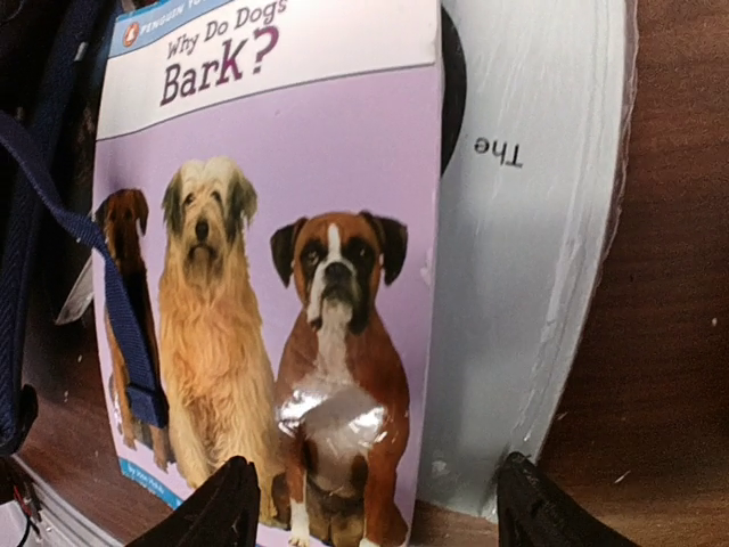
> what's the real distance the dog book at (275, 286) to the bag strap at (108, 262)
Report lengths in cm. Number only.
8.4
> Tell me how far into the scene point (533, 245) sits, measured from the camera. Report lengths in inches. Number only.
3.4
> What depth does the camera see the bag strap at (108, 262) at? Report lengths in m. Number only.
0.129
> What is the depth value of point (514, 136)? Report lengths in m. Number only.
0.087
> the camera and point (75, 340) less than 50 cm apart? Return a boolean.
True
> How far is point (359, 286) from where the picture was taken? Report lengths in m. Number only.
0.091
